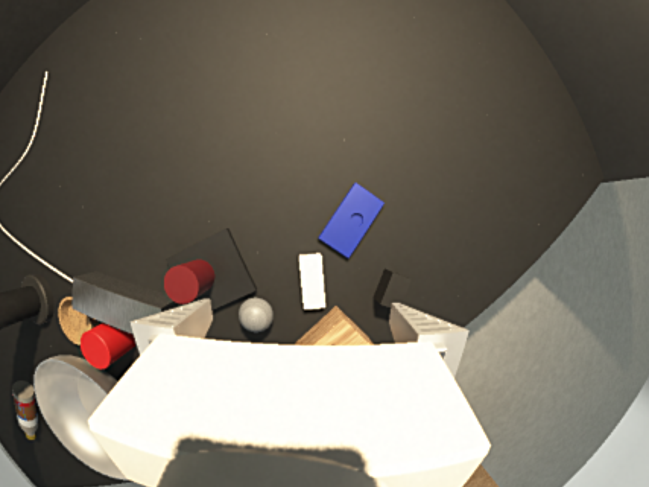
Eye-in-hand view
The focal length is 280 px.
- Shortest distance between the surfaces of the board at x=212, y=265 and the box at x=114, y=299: 0.01 meters
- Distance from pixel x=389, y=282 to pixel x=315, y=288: 0.09 meters
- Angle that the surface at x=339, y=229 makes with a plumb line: 90 degrees
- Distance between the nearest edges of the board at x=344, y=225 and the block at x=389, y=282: 0.05 meters
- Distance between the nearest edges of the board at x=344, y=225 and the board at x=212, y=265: 0.10 meters
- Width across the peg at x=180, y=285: 0.04 meters
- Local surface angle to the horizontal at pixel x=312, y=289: 1 degree
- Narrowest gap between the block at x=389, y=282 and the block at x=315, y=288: 0.07 meters
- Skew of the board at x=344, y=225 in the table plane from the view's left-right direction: 56 degrees
